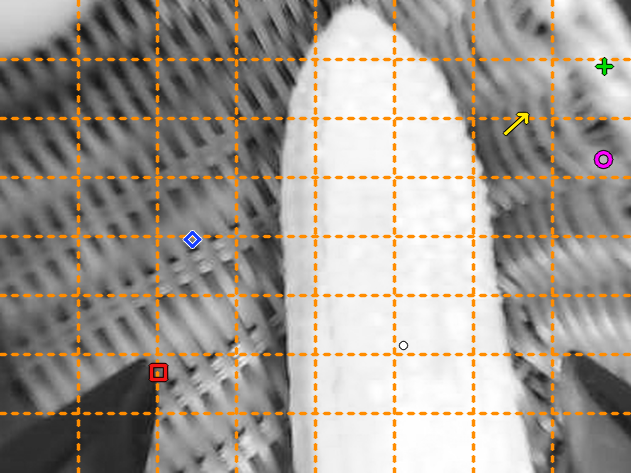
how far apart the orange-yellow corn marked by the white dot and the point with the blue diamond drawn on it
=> Roughly 6.9 centimetres in a straight line.
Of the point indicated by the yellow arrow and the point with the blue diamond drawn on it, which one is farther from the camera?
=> I'd go with the point with the blue diamond drawn on it.
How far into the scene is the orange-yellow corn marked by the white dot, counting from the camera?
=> Maybe 14.9 centimetres.
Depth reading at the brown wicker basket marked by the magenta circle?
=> Estimated at 14.8 centimetres.
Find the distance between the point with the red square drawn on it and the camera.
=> The point with the red square drawn on it sits about 19.1 centimetres away.
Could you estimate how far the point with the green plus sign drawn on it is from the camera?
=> It's 14.2 centimetres away.
